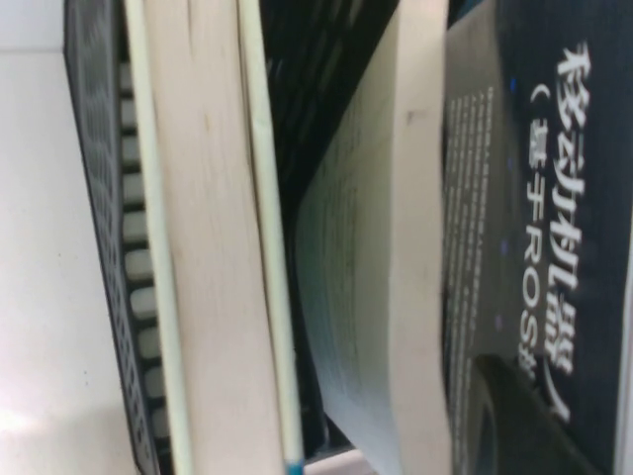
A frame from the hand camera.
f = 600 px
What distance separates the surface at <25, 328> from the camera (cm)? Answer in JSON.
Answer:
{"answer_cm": 35.9}
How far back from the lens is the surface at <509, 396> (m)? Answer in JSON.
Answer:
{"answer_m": 0.092}
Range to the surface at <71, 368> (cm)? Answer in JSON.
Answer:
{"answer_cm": 36.2}
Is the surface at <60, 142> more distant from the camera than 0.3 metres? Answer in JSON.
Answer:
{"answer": true}
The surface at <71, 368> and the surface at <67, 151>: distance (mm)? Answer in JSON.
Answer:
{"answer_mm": 138}
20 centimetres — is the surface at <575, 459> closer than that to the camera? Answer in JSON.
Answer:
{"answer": true}
